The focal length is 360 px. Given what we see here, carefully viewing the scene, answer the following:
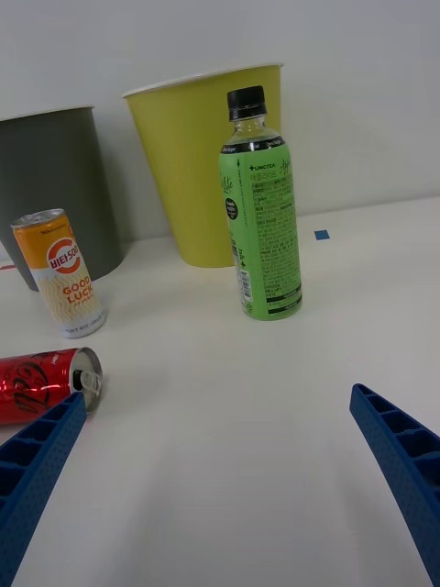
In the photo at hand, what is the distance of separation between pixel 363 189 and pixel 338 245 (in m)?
0.178

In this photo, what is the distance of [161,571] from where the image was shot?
0.594 ft

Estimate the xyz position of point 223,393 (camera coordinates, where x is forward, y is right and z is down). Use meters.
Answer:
(0.285, 0.004, 0.079)

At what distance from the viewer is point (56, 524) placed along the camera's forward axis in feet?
0.699

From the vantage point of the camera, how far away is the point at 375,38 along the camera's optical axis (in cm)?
50.2

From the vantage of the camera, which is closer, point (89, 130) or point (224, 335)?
point (224, 335)

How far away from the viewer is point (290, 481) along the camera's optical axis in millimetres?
211

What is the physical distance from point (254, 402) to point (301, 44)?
1.670ft

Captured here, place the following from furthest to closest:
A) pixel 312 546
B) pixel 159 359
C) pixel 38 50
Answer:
pixel 38 50 > pixel 159 359 > pixel 312 546

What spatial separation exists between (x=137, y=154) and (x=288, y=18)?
11.69 inches

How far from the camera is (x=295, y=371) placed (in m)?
0.293

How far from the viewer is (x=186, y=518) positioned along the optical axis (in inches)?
7.97

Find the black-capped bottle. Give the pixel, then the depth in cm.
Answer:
(261, 220), 30.8 cm

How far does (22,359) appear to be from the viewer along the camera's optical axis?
281 mm

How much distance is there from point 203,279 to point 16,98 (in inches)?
16.77

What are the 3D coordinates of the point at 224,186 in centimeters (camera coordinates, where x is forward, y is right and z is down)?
(31.3, 0.5, -9.4)

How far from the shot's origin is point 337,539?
18.0 centimetres

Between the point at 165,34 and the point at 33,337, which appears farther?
the point at 165,34
